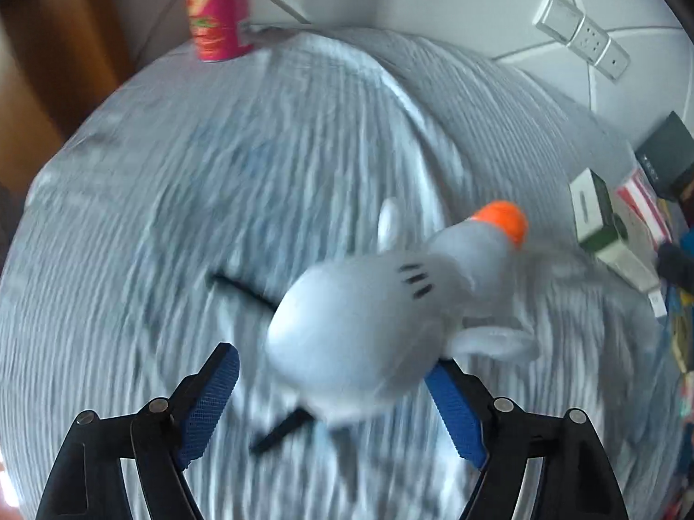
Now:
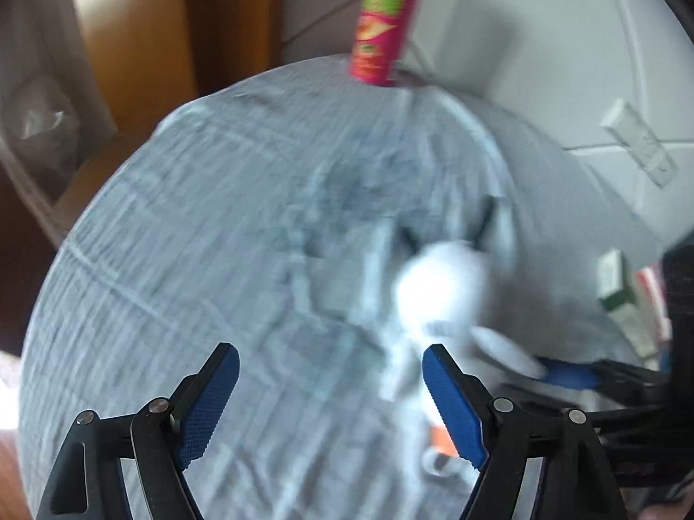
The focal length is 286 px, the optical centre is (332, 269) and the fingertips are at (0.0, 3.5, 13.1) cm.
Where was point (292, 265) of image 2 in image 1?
[139, 347]
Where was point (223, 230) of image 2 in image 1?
[77, 323]
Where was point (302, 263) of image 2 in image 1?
[146, 341]
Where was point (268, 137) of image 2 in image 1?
[103, 185]
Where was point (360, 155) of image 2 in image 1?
[198, 165]
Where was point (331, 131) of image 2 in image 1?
[165, 145]
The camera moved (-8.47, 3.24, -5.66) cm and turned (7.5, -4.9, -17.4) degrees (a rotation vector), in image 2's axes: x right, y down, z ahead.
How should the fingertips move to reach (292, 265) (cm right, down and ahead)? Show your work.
Same point in image 1: (139, 347)
Lens distortion: too large to triangulate
Depth by eye ≈ 19.4 cm
Right of the camera = (x - centre x) · depth / focal length = (292 - 332) · 19.4 / 286 = -2.7 cm
Down from the camera = (y - centre y) · depth / focal length = (265 - 269) · 19.4 / 286 = -0.3 cm
From the fingertips = (right, down, depth) - fingertips = (-2.7, -0.3, 19.4) - (0.0, 3.5, 13.1) = (-2.7, -3.8, 6.3) cm
Is that point where the fingertips would close? no
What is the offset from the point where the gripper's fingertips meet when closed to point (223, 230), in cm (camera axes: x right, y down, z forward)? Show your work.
Same point in image 1: (77, 323)
Lens distortion: too large to triangulate
Depth by eye ≈ 20.0 cm
Right of the camera ≈ -8.0 cm
Down from the camera ≈ -2.9 cm
From the fingertips = (right, down, depth) - fingertips = (-8.0, -2.9, 20.0) - (0.0, 3.5, 13.1) = (-8.0, -6.4, 6.9) cm
Is that point where the fingertips would close? no
